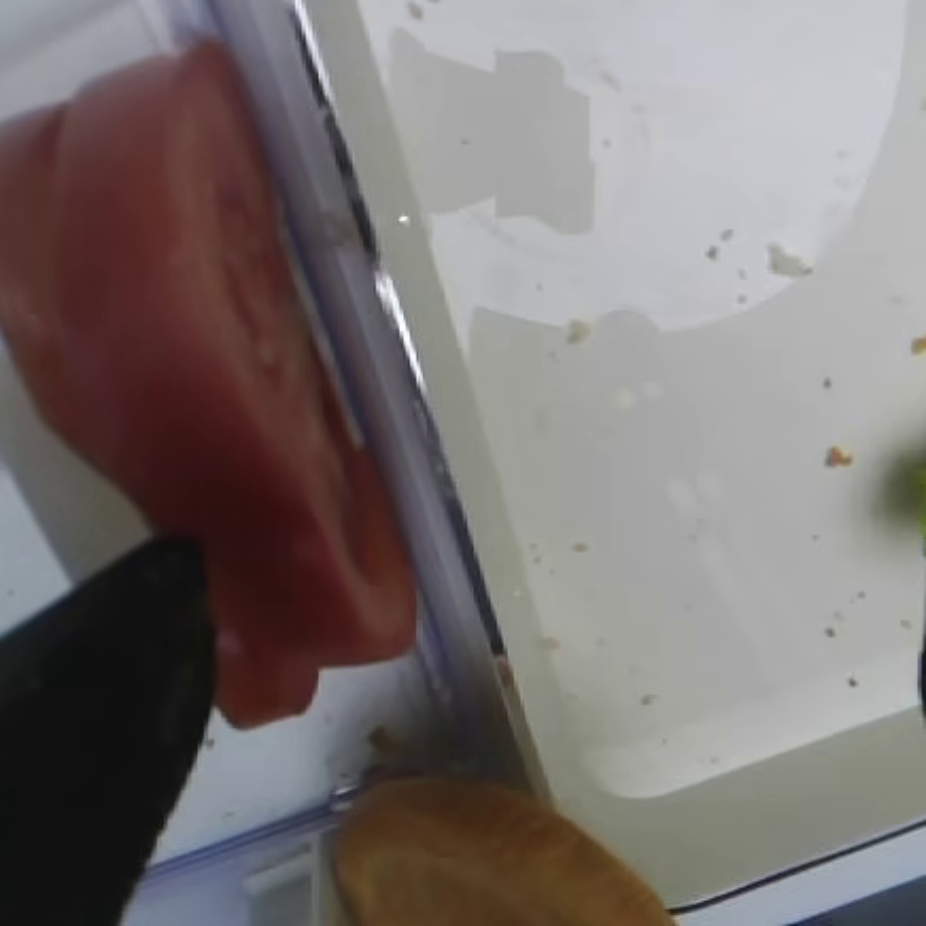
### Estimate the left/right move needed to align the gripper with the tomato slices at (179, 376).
From here, 4.2 cm left.

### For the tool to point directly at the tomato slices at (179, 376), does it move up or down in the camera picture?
Up, in the camera frame.

